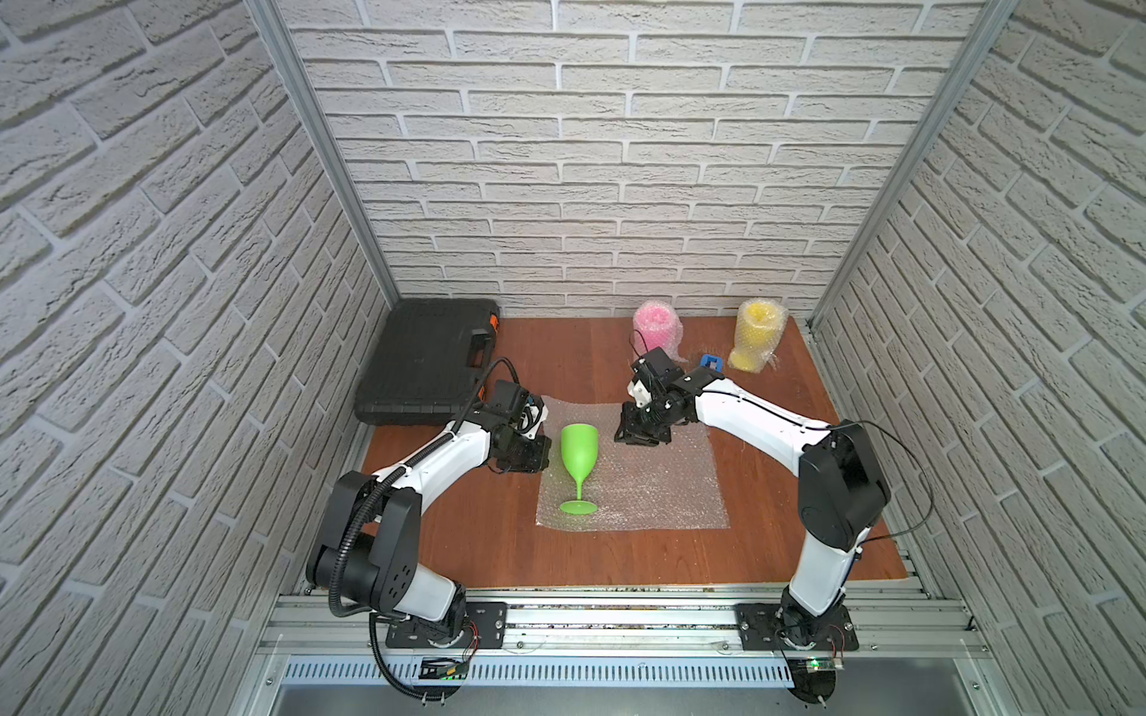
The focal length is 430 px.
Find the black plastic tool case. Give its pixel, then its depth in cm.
(426, 364), 103.0 cm
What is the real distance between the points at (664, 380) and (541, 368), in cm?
47.1
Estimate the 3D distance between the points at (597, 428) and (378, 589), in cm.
55.4
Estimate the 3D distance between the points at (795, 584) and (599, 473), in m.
0.418
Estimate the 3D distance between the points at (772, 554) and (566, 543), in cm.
40.0
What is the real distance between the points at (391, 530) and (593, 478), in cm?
53.8
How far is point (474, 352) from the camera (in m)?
1.103
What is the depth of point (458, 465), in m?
0.567
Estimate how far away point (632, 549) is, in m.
0.842
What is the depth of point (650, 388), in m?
0.741
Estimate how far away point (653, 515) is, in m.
0.878
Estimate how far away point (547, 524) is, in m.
0.836
